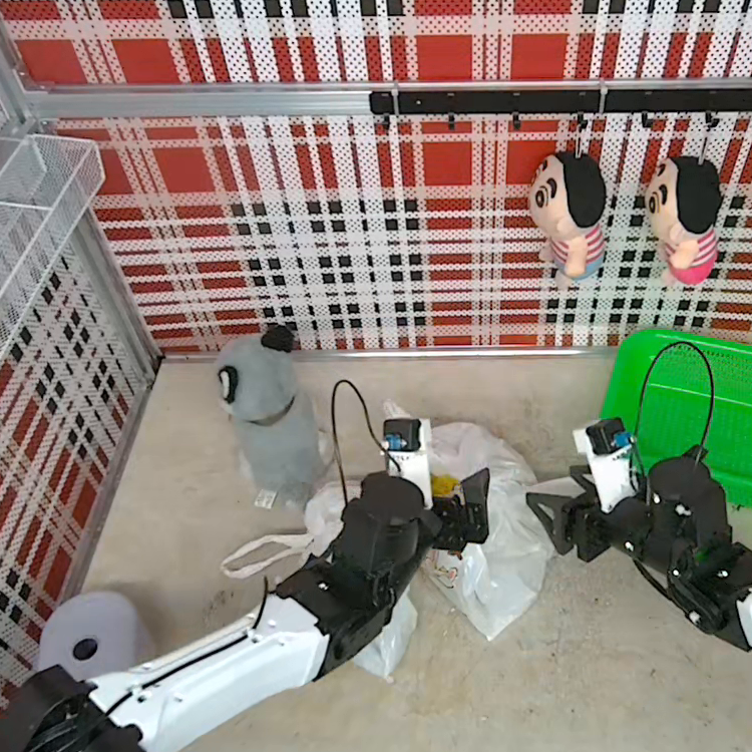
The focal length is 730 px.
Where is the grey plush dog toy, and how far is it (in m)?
(278, 439), 1.007 m
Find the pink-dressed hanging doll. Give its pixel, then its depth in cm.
(684, 200), 94.0 cm
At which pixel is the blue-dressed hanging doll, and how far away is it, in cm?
(569, 188), 92.8 cm
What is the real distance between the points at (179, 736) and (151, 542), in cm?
60.5
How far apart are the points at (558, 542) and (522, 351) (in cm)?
57.3
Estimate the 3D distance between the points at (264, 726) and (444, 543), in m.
0.33
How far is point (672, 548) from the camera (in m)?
0.67
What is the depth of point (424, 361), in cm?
126.8
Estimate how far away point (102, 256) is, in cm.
108.5
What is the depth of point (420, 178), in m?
1.03
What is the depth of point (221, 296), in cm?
119.2
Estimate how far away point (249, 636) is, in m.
0.55
